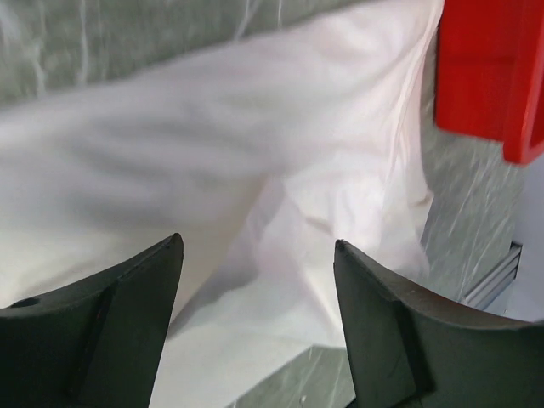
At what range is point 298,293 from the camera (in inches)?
10.46

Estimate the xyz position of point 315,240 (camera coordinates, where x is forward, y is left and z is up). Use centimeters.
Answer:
(25.6, -3.5, -2.6)

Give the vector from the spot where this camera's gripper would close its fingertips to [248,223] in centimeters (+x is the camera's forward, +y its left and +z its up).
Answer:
(6.5, 0.8, 0.7)

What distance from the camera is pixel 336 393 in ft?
1.17

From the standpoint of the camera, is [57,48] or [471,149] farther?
[471,149]

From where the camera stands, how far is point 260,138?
19.9 cm

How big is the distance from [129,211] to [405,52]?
7.67 inches

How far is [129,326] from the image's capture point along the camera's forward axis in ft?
0.31

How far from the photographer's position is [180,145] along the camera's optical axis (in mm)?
173

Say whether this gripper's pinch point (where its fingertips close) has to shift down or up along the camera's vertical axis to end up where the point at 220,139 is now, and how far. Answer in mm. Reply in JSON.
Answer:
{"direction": "up", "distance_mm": 55}

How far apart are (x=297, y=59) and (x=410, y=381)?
0.579 ft

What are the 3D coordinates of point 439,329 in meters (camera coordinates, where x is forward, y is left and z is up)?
(0.057, -0.029, -0.021)

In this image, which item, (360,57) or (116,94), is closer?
(116,94)

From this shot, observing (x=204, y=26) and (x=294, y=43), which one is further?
(x=294, y=43)

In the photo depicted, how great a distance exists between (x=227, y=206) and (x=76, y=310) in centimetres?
13.4

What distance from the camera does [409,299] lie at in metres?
0.08

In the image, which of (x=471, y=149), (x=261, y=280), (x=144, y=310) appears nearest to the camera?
(x=144, y=310)

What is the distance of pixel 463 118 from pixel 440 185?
90 mm

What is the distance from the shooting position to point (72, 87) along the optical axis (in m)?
0.14

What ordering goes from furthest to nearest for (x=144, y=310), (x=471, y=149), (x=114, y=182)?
(x=471, y=149) → (x=114, y=182) → (x=144, y=310)

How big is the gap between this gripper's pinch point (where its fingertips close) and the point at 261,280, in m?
0.10

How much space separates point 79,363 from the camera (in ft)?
0.23

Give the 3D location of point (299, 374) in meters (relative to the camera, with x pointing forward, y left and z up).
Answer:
(0.304, -0.027, -0.155)

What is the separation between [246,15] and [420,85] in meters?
0.16

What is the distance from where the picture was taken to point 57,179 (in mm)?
147

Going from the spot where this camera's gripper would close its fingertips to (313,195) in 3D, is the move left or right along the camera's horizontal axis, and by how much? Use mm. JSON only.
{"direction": "right", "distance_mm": 36}

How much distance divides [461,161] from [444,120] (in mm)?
86
